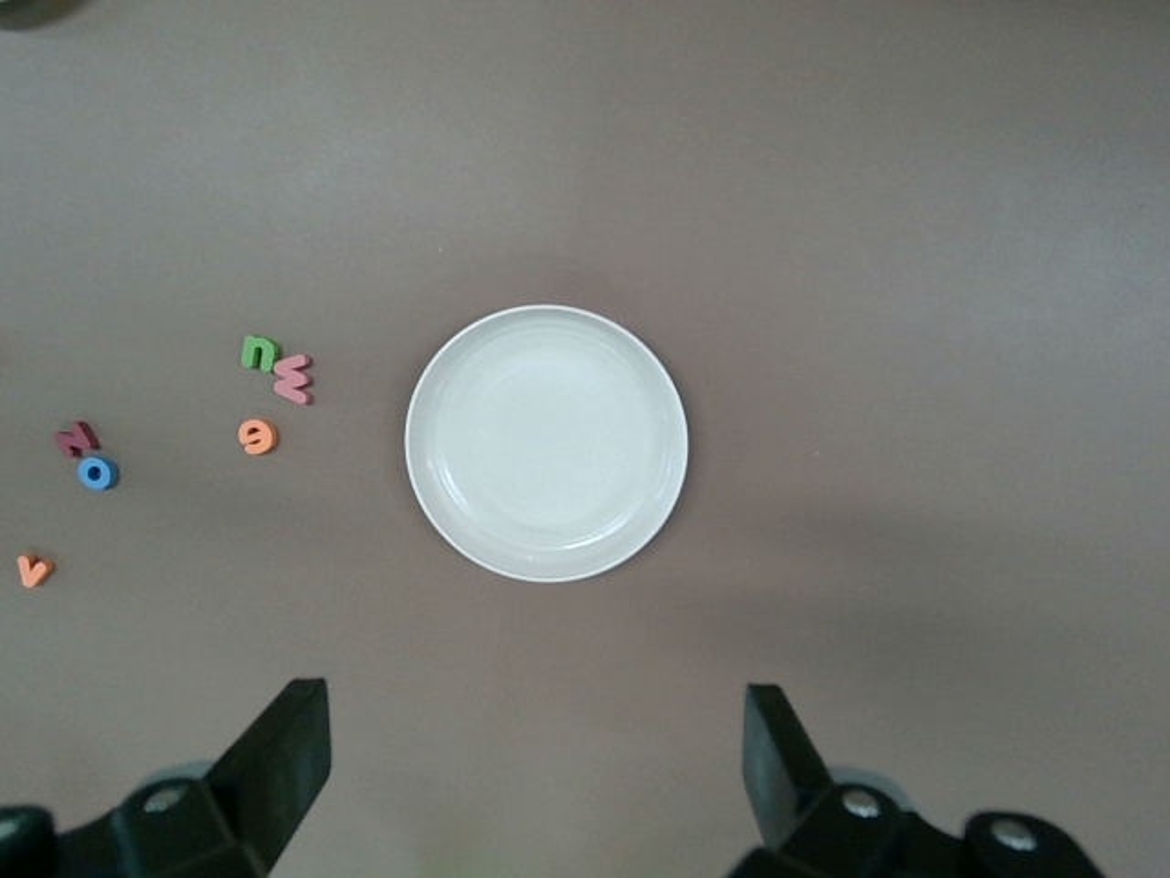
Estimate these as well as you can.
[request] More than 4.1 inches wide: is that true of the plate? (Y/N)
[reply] Y
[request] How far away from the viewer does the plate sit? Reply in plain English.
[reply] From the lens, the plate is about 20.2 inches away.
